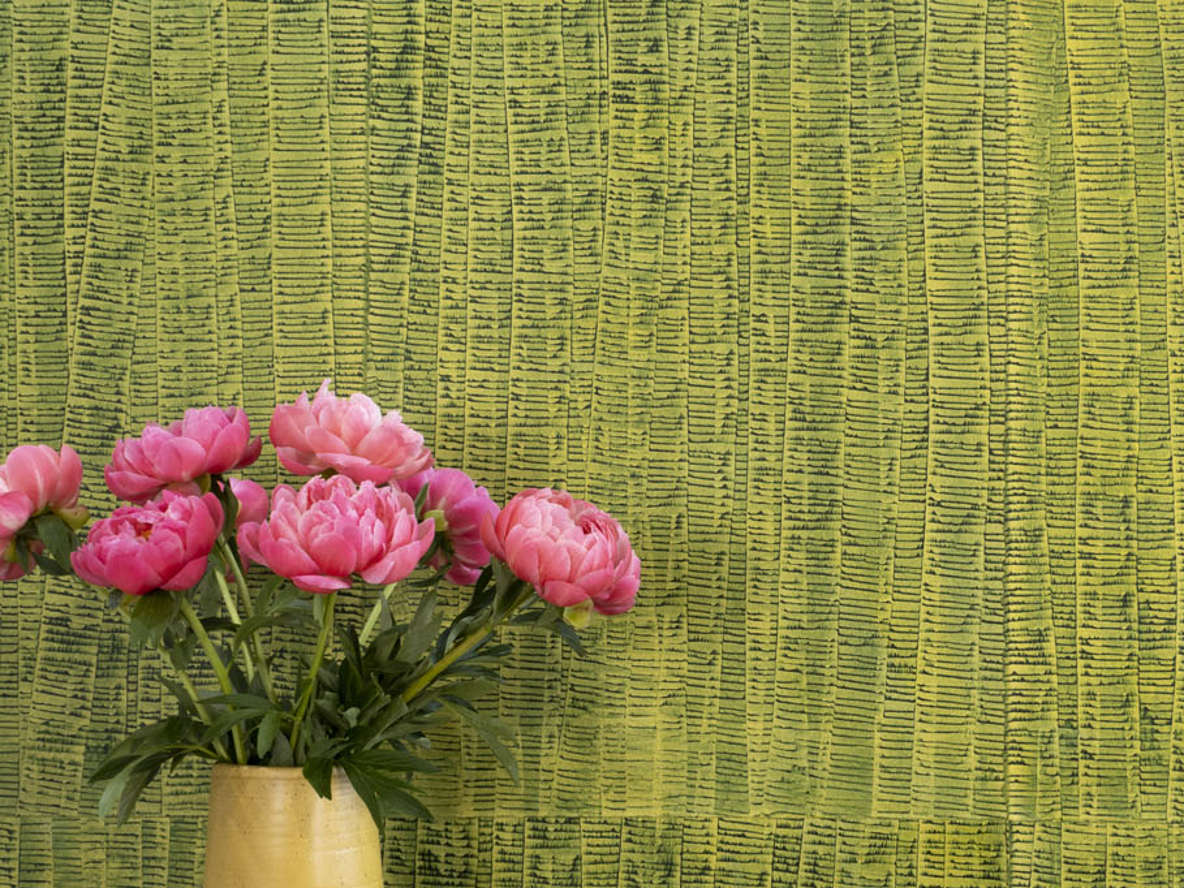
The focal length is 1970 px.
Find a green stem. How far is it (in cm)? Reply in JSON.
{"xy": [218, 671], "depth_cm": 136.6}
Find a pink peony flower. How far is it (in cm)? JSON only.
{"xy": [336, 534], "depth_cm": 128.8}
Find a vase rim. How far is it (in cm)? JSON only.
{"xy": [272, 772], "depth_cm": 135.2}
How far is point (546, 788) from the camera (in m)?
1.619
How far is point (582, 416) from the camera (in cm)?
162.0
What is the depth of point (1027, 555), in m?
1.617
